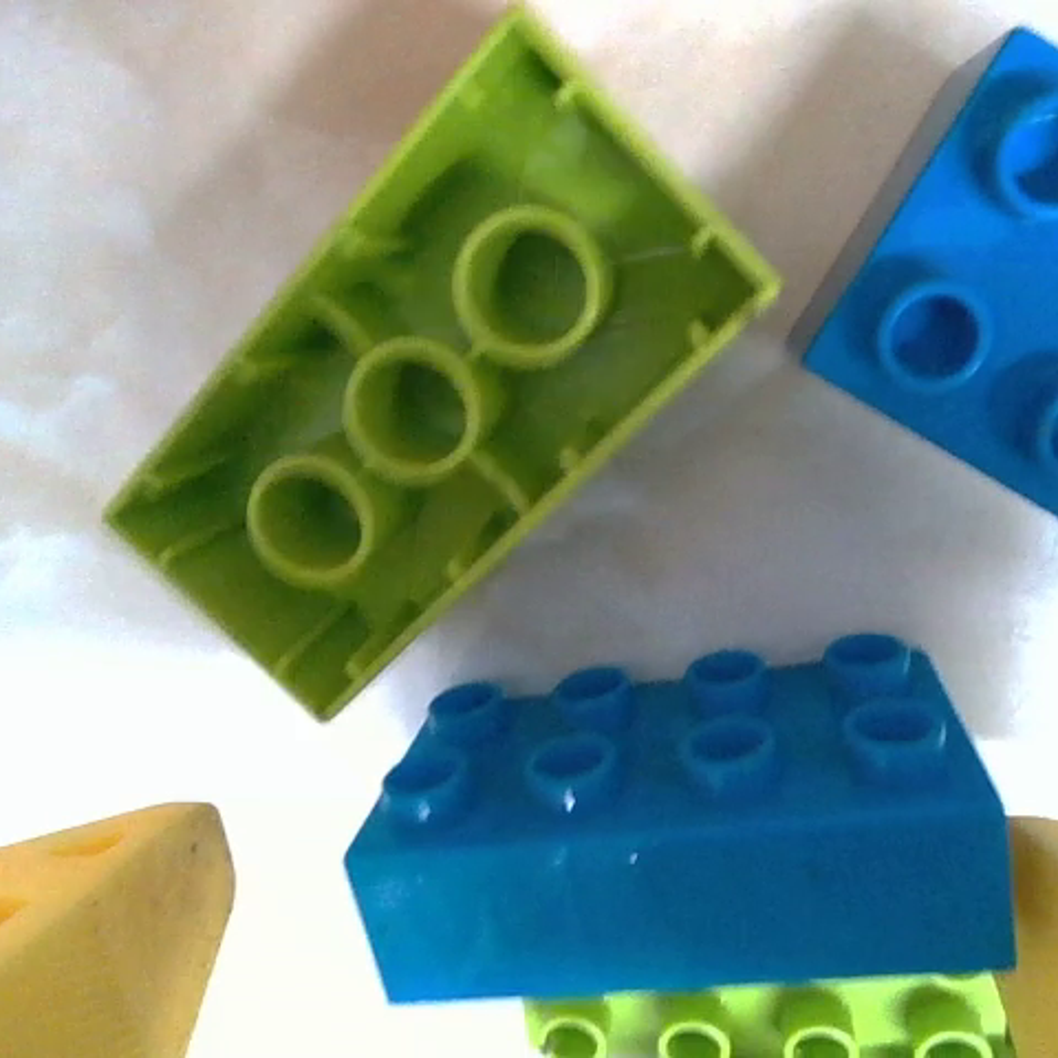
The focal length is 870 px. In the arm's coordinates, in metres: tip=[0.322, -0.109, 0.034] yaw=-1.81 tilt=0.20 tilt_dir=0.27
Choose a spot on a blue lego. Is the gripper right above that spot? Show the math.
Blue lego: at (741, 821)
Where the gripper would land: (605, 852)
Offset right in the picture ≈ 0.013 m
Offset up in the picture ≈ 0.013 m
Picture right, in the arm's axes = (cos(yaw), sin(yaw)) = (cos(-1.81), sin(-1.81)) = (-0.237, -0.972)
Picture up, in the arm's axes = (-sin(yaw), cos(yaw)) = (0.972, -0.237)
Move = offset right × picture right + offset up × picture up = 0.013 × (-0.237, -0.972) + 0.013 × (0.972, -0.237) = (0.010, -0.016) m
Target = tip + move = (0.322, -0.109) + (0.010, -0.016) = (0.332, -0.125) m
Distance to move = √(0.010² + (-0.016)²) = 0.019 m
Lined up (within 0.02 m)? 0.019 < 0.02, so yes
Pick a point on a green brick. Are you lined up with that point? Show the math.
Green brick: at (527, 285)
Where the gripper would land: (605, 852)
Offset right in the picture ≈ -0.009 m
Offset up in the picture ≈ 0.059 m
Picture right, in the arm's axes = (cos(yaw), sin(yaw)) = (cos(-1.81), sin(-1.81)) = (-0.237, -0.972)
Picture up, in the arm's axes = (-sin(yaw), cos(yaw)) = (0.972, -0.237)
Move = offset right × picture right + offset up × picture up = -0.009 × (-0.237, -0.972) + 0.059 × (0.972, -0.237) = (0.059, -0.005) m
Target = tip + move = (0.322, -0.109) + (0.059, -0.005) = (0.381, -0.114) m
Distance to move = √(0.059² + (-0.005)²) = 0.059 m
Lined up (within 0.02 m)? 0.059 ≥ 0.02, so no
